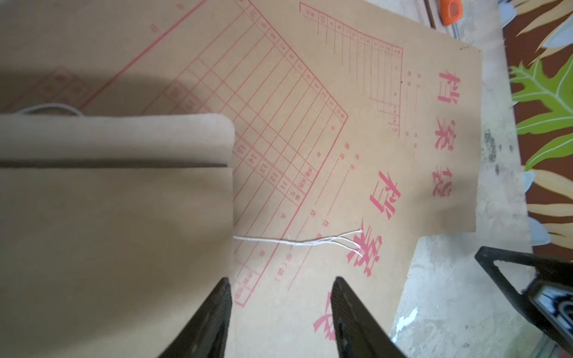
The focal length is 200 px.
Input: Depth of the spot at column 357, row 183 from the viewer? Use mm. Number only.
Output: 189
Input: Which is more close to camera, the spot at column 110, row 321 or the spot at column 430, row 184?
Output: spot at column 110, row 321
Input: What's the z-distance of the spot at column 426, row 319 from the camera? Use mm. Number only.
Output: 233
Input: Roughly how much farther back than the spot at column 89, row 181 is the spot at column 418, row 300? Use mm. Number only.
Output: 126
Input: Find the distance between the spot at column 314, row 143 and the camera. Use mm. Number only.
Output: 169
